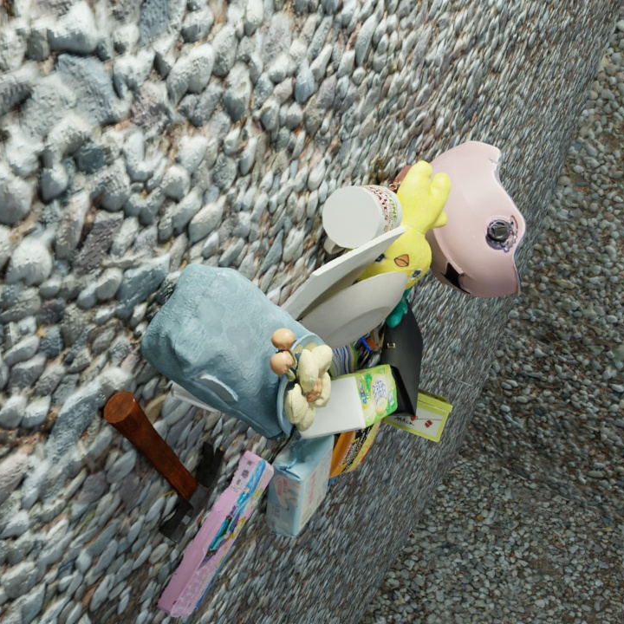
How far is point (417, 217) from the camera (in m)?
1.058
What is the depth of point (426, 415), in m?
1.566
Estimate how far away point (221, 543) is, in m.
1.093
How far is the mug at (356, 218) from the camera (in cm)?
100.7
